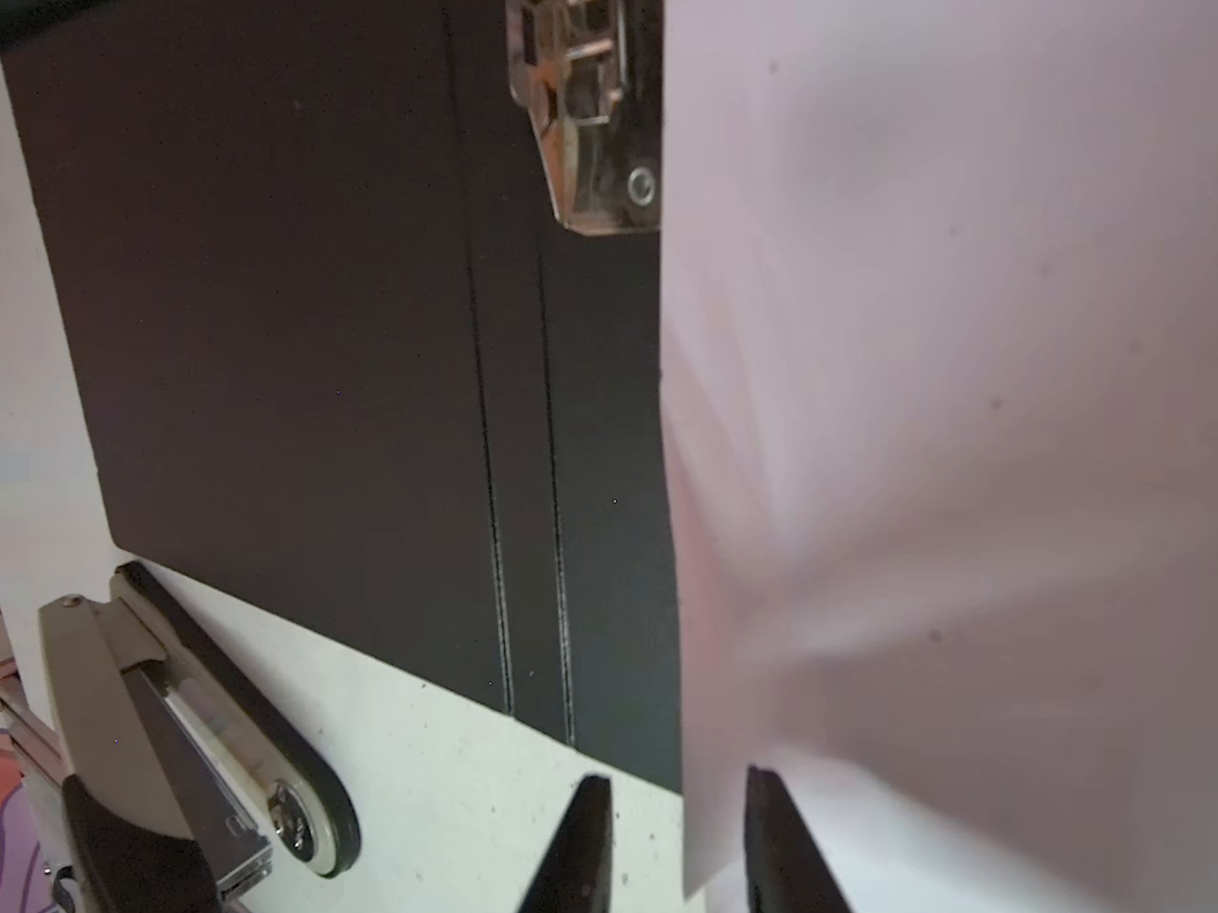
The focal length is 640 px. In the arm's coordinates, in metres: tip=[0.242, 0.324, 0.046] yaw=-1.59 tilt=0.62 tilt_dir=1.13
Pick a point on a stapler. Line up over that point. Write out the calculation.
Stapler: at (183, 743)
Spot straight below the gripper: (752, 702)
Gap right in the picture ≈ -0.210 m
Gap up in the picture ≈ -0.079 m
Picture right, in the arm's axes = (cos(yaw), sin(yaw)) = (cos(-1.59), sin(-1.59)) = (-0.019, -1.000)
Picture up, in the arm's axes = (-sin(yaw), cos(yaw)) = (1.000, -0.019)
Move = gap right × picture right + gap up × picture up = -0.210 × (-0.019, -1.000) + (-0.079) × (1.000, -0.019) = (-0.075, 0.212) m
Target = tip + move = (0.242, 0.324) + (-0.075, 0.212) = (0.167, 0.536) m
Length of the move = √((-0.075)² + 0.212²) = 0.225 m
Lined up before moving (within 0.02 m)? 0.225 ≥ 0.02, so no
